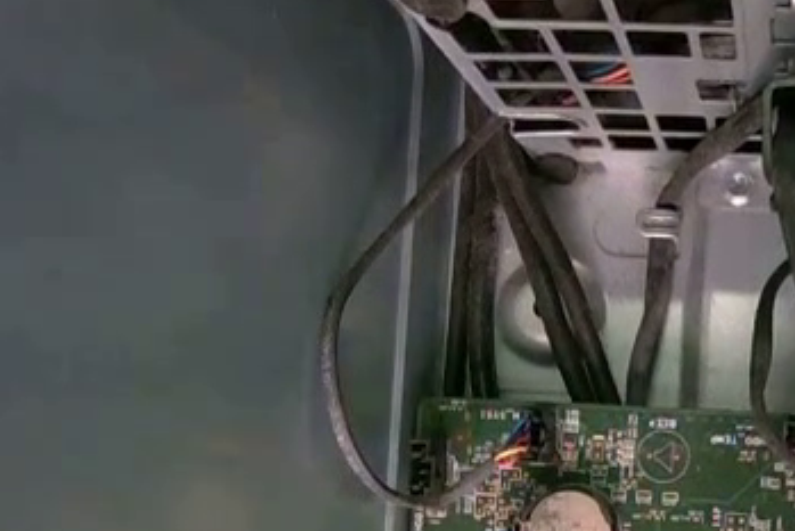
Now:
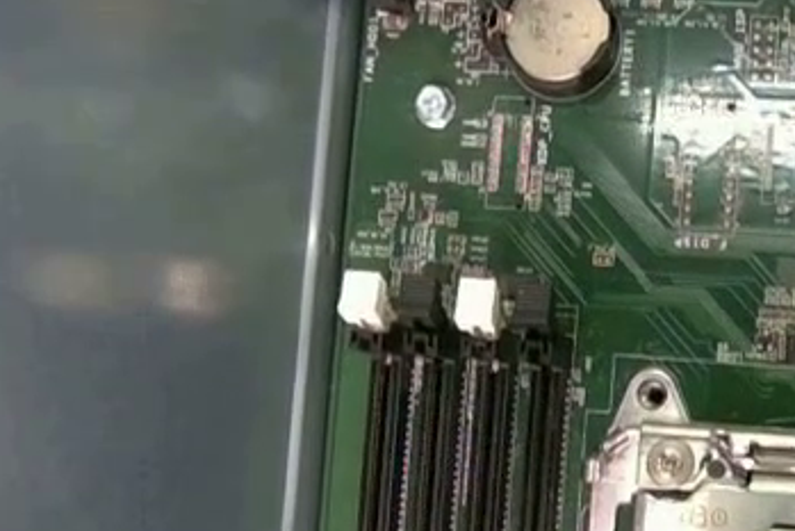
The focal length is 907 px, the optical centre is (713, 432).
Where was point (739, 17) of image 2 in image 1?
[715, 513]
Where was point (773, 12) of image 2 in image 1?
[742, 509]
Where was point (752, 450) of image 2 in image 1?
out of view
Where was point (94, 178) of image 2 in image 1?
out of view
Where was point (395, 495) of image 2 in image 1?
out of view
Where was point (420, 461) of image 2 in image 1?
out of view
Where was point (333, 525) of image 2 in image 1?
out of view
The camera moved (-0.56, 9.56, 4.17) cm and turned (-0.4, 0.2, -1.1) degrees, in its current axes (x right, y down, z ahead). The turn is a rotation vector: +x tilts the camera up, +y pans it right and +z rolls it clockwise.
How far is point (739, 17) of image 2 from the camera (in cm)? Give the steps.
Match in image 1: (715, 513)
Lens distortion: small
Without the rotation = (715, 513) rotated by (0.4, -0.2, 1.1) degrees = (710, 507)
Disparity in y = 507 − 17 = 490 px
Pixels from centre = 507 − 432 = 75 px
Depth = (focal length × move down − pixels from centre × move ahead) ÷ disparity = (907 × 9.56 − 75 × 4.17) ÷ 490 = (8670.92 − 312.75) ÷ 490 = 8358.17 ÷ 490 = 17.1 cm
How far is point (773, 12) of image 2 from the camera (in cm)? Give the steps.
Match in image 1: (742, 509)
Lens distortion: small
Without the rotation = (742, 509) rotated by (0.4, -0.2, 1.1) degrees = (737, 503)
Disparity in y = 503 − 12 = 491 px
Pixels from centre = 503 − 432 = 71 px
Depth = (focal length × move down − pixels from centre × move ahead) ÷ disparity = (907 × 9.56 − 71 × 4.17) ÷ 491 = (8670.92 − 296.07) ÷ 491 = 8374.85 ÷ 491 = 17.1 cm
